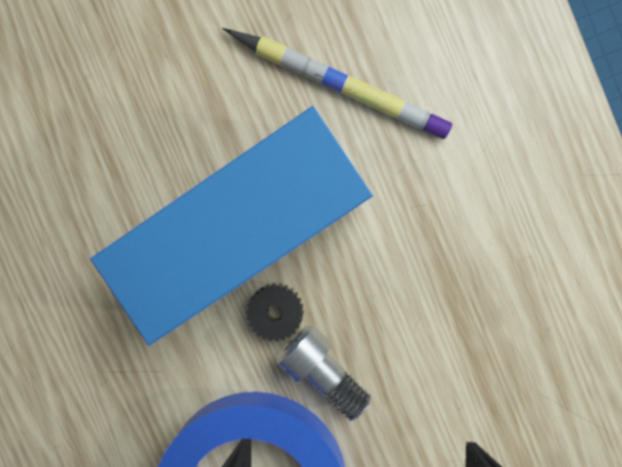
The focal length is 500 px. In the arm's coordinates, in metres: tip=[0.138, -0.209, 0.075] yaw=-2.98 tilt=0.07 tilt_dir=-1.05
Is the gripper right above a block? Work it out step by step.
Block: at (231, 226)
Where the gripper would land: (344, 340)
Error right in the image ≈ -0.055 m
Error up in the image ≈ 0.072 m
Image right, in the arm's axes = (cos(yaw), sin(yaw)) = (cos(-2.98), sin(-2.98)) = (-0.987, -0.161)
Image up, in the arm's axes = (-sin(yaw), cos(yaw)) = (0.161, -0.987)
Move = error right × image right + error up × image up = -0.055 × (-0.987, -0.161) + 0.072 × (0.161, -0.987) = (0.066, -0.062) m
Target = tip + move = (0.138, -0.209) + (0.066, -0.062) = (0.204, -0.271) m
Length of the move = √(0.066² + (-0.062)²) = 0.091 m
Lined up (within 0.02 m)? 0.091 ≥ 0.02, so no
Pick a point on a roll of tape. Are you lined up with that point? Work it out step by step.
Roll of tape: at (254, 423)
Where the gripper would land: (344, 340)
Error right in the image ≈ -0.052 m
Error up in the image ≈ -0.043 m
Image right, in the arm's axes = (cos(yaw), sin(yaw)) = (cos(-2.98), sin(-2.98)) = (-0.987, -0.161)
Image up, in the arm's axes = (-sin(yaw), cos(yaw)) = (0.161, -0.987)
Move = error right × image right + error up × image up = -0.052 × (-0.987, -0.161) + (-0.043) × (0.161, -0.987) = (0.044, 0.051) m
Target = tip + move = (0.138, -0.209) + (0.044, 0.051) = (0.182, -0.158) m
Length of the move = √(0.044² + 0.051²) = 0.067 m
Lined up (within 0.02 m)? 0.067 ≥ 0.02, so no
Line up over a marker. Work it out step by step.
Marker: at (345, 83)
Where the gripper would land: (344, 340)
Error right in the image ≈ -0.002 m
Error up in the image ≈ 0.154 m
Image right, in the arm's axes = (cos(yaw), sin(yaw)) = (cos(-2.98), sin(-2.98)) = (-0.987, -0.161)
Image up, in the arm's axes = (-sin(yaw), cos(yaw)) = (0.161, -0.987)
Move = error right × image right + error up × image up = -0.002 × (-0.987, -0.161) + 0.154 × (0.161, -0.987) = (0.027, -0.152) m
Target = tip + move = (0.138, -0.209) + (0.027, -0.152) = (0.165, -0.361) m
Length of the move = √(0.027² + (-0.152)²) = 0.154 m
Lined up before moving (within 0.02 m)? 0.154 ≥ 0.02, so no
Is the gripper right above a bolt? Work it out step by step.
Bolt: at (323, 371)
Where the gripper would land: (344, 340)
Error right in the image ≈ -0.012 m
Error up in the image ≈ -0.011 m
Image right, in the arm's axes = (cos(yaw), sin(yaw)) = (cos(-2.98), sin(-2.98)) = (-0.987, -0.161)
Image up, in the arm's axes = (-sin(yaw), cos(yaw)) = (0.161, -0.987)
Move = error right × image right + error up × image up = -0.012 × (-0.987, -0.161) + (-0.011) × (0.161, -0.987) = (0.010, 0.013) m
Target = tip + move = (0.138, -0.209) + (0.010, 0.013) = (0.148, -0.196) m
Length of the move = √(0.010² + 0.013²) = 0.016 m
Lined up (within 0.02 m)? 0.016 < 0.02, so yes
